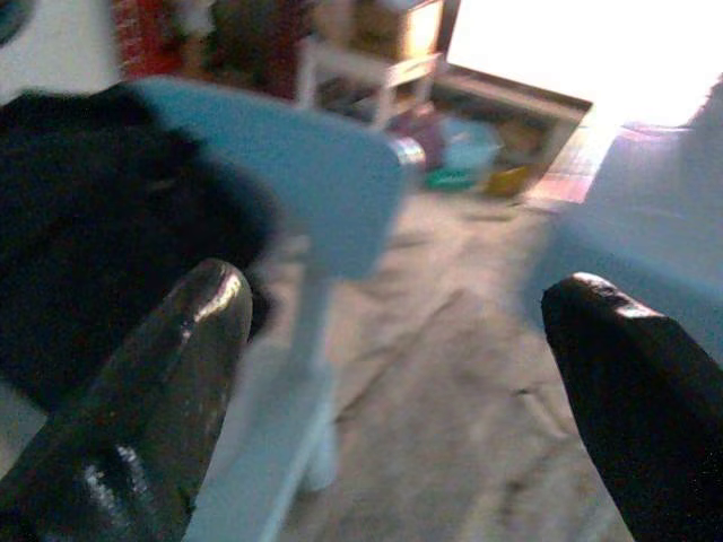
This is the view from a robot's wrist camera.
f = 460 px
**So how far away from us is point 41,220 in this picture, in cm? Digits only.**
27.0

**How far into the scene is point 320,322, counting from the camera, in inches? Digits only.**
23.7

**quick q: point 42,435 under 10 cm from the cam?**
Yes.

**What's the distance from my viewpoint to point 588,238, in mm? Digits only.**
165

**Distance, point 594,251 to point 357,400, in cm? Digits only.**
85.5

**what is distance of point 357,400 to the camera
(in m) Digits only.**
0.964

